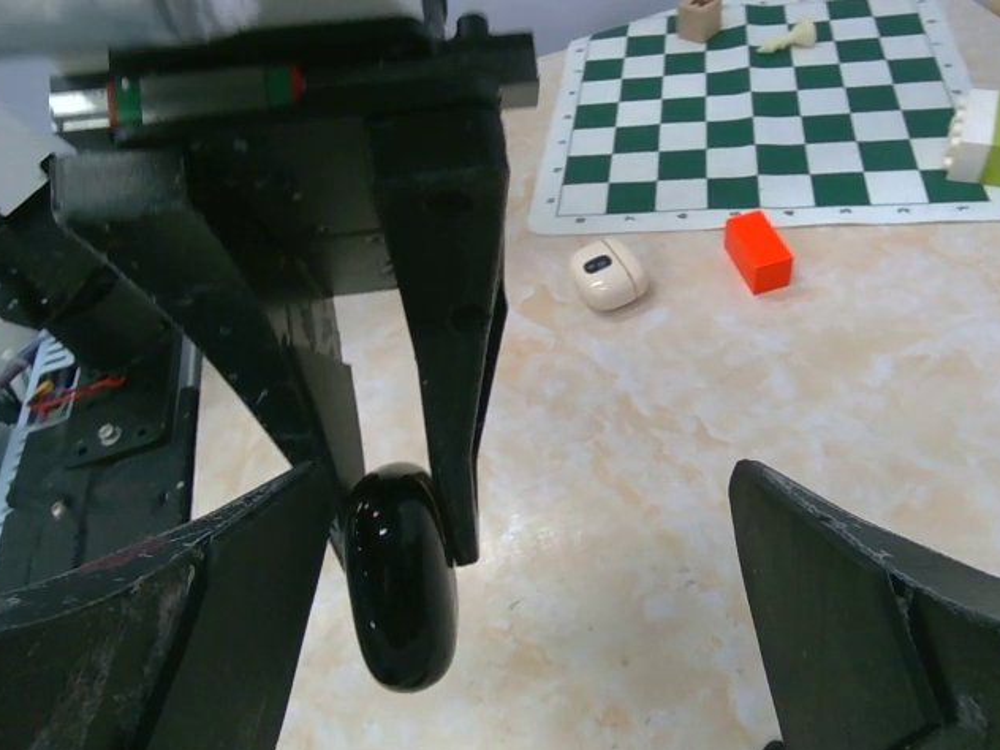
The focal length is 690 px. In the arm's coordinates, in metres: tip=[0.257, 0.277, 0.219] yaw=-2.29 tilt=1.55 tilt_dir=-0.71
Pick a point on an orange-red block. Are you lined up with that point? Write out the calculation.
Orange-red block: at (757, 249)
Going straight down, the gripper lands at: (596, 714)
Error right in the image ≈ 0.116 m
Error up in the image ≈ 0.259 m
Image right, in the arm's axes = (cos(yaw), sin(yaw)) = (cos(-2.29), sin(-2.29)) = (-0.659, -0.752)
Image up, in the arm's axes = (-sin(yaw), cos(yaw)) = (0.752, -0.659)
Move = error right * image right + error up * image up = 0.116 * (-0.659, -0.752) + 0.259 * (0.752, -0.659) = (0.118, -0.258) m
Target = tip + move = (0.257, 0.277) + (0.118, -0.258) = (0.375, 0.019) m
Length of the move = sqrt(0.118^2 + (-0.258)^2) = 0.284 m
Lined up (within 0.02 m)? 0.284 >= 0.02, so no
